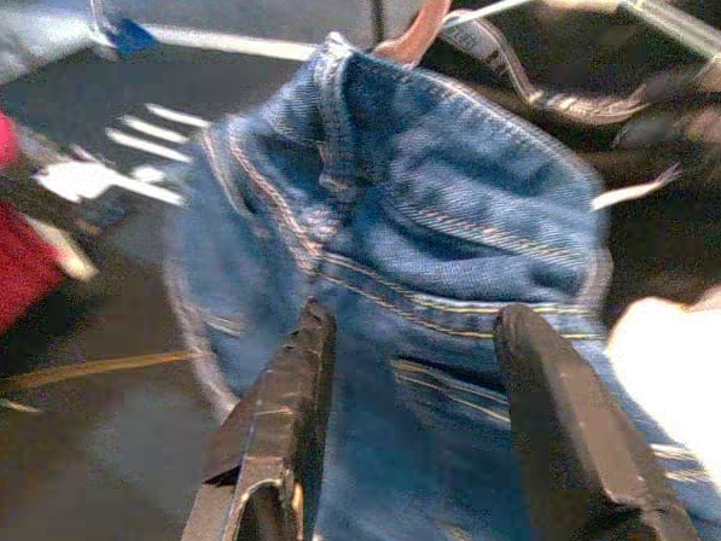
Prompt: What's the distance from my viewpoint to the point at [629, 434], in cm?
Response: 6.7cm

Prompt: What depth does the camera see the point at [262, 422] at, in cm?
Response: 6.9cm

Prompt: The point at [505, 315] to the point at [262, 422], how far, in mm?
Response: 55mm

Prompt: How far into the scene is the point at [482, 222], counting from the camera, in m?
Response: 0.155m

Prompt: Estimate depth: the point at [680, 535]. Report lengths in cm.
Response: 5.8cm

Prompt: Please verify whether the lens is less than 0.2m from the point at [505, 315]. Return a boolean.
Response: true

